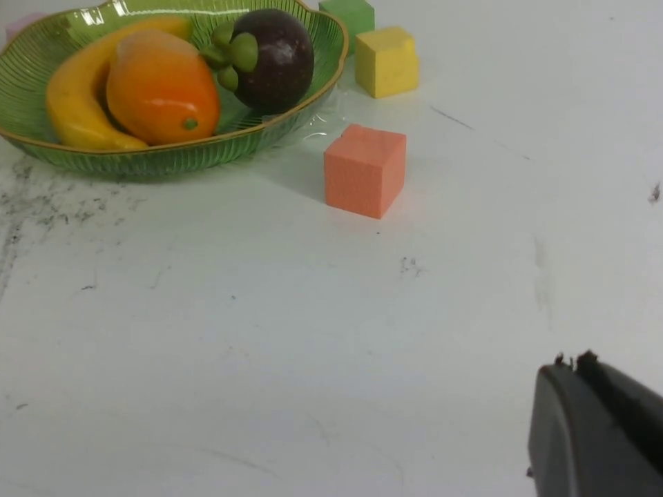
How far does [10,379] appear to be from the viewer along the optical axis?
10.83 inches

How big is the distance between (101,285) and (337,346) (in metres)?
0.128

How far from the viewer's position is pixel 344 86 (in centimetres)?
47.1

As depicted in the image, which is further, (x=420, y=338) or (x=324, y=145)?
(x=324, y=145)

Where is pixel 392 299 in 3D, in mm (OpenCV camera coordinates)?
(30, 25, 303)

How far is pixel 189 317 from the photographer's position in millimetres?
299

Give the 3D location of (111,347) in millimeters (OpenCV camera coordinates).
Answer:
(-101, 45, 287)

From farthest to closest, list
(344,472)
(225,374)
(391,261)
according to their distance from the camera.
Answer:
1. (391,261)
2. (225,374)
3. (344,472)

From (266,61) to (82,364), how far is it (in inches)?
8.51

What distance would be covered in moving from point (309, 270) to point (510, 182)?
0.448ft

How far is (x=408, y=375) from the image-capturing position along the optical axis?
0.879 ft

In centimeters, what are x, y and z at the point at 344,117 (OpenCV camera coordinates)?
(0.9, -9.2, 43.8)

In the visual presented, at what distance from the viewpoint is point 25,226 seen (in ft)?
1.170

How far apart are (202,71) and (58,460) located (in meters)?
0.238

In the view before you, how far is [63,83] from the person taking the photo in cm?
39.7

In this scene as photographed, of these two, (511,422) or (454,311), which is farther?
(454,311)

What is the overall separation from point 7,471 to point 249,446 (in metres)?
0.093

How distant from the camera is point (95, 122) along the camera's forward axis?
0.378 m

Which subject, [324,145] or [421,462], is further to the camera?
[324,145]

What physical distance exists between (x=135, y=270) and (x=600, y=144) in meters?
0.290

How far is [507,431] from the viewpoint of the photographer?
246 mm

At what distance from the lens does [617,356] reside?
0.272m

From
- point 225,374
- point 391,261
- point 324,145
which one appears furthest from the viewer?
point 324,145
